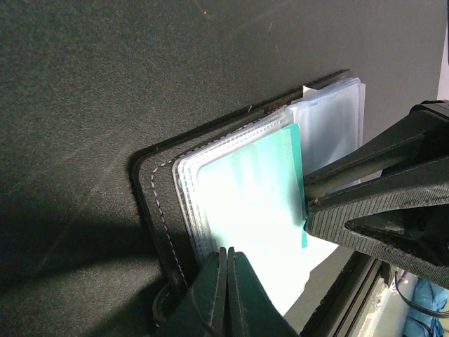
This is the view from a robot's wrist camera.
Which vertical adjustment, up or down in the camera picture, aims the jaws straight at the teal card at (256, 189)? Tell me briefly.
Up, in the camera frame.
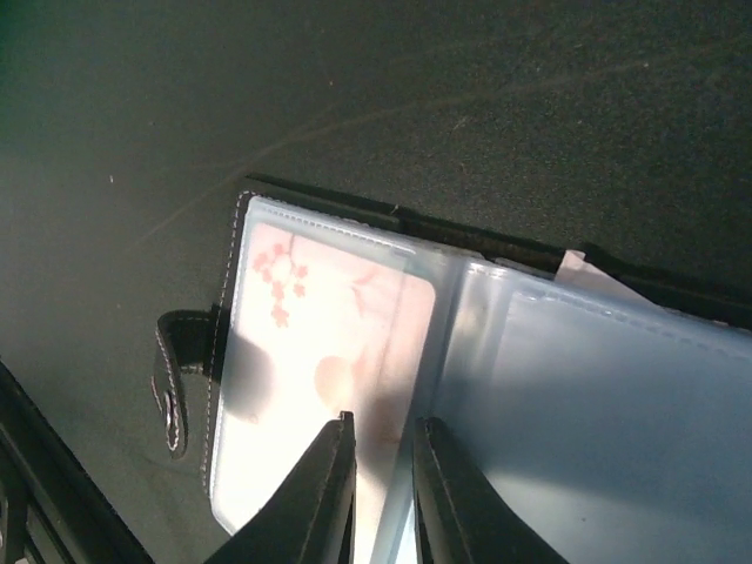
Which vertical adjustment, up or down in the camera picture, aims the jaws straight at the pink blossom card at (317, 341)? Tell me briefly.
Up, in the camera frame.
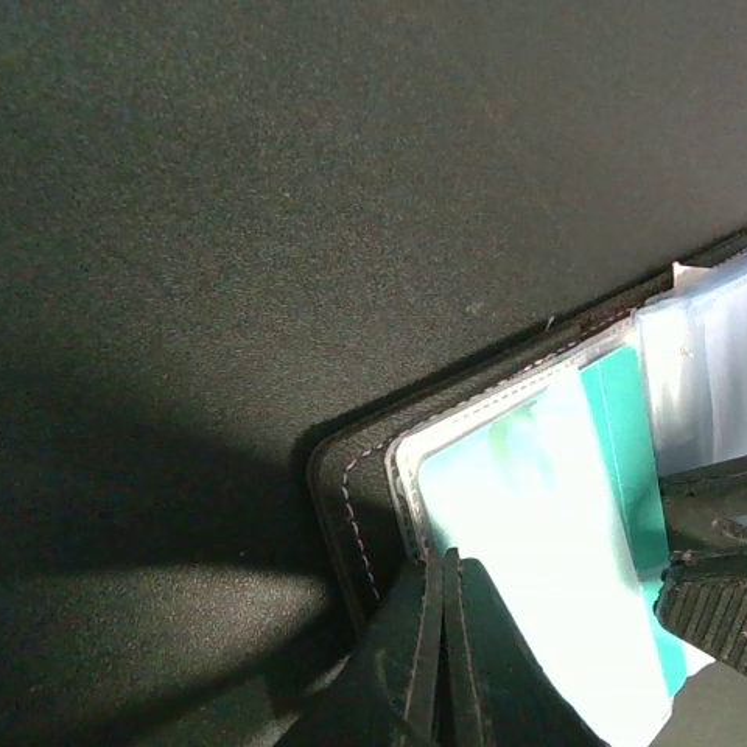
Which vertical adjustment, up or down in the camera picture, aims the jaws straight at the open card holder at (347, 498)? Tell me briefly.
Up, in the camera frame.
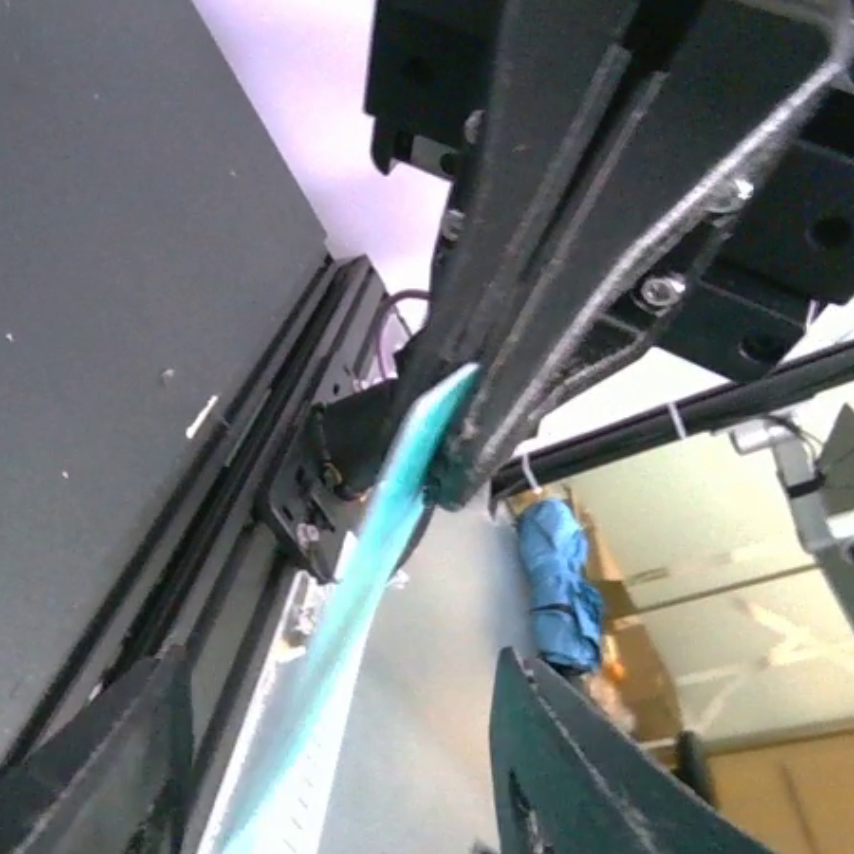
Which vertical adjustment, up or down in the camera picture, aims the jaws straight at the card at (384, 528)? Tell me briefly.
Up, in the camera frame.
